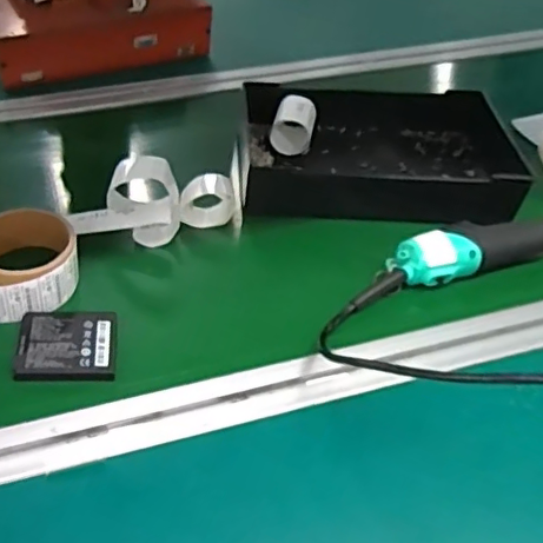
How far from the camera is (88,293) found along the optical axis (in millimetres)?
536

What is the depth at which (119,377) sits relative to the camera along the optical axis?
0.471m

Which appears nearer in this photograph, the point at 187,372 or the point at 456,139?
the point at 187,372

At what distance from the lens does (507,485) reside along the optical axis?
0.445 meters

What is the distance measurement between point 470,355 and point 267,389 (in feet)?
0.533

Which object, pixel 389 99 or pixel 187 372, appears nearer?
pixel 187 372

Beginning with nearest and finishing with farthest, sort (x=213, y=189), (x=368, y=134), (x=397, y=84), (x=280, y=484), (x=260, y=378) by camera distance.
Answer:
(x=280, y=484), (x=260, y=378), (x=213, y=189), (x=368, y=134), (x=397, y=84)

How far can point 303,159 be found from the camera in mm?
691

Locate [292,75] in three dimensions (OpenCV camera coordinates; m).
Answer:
(0.021, -0.242, 0.839)

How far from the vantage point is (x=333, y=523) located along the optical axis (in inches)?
16.04

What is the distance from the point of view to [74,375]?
18.21 inches

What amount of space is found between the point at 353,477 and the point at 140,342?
0.184m

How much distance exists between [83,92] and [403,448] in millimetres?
557

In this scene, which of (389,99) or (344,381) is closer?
(344,381)

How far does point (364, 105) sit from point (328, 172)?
161 millimetres

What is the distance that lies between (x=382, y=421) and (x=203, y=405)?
0.404 feet

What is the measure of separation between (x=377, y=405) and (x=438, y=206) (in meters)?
0.276

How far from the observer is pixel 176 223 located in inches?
22.81

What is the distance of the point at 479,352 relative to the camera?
54.6 cm

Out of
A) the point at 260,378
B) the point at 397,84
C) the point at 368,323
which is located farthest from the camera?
the point at 397,84

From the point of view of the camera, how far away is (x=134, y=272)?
564 mm

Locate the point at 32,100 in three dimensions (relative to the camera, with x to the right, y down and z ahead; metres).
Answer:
(-0.281, -0.201, 0.739)

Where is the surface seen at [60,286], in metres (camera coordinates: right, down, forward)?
(-0.169, 0.012, 0.505)
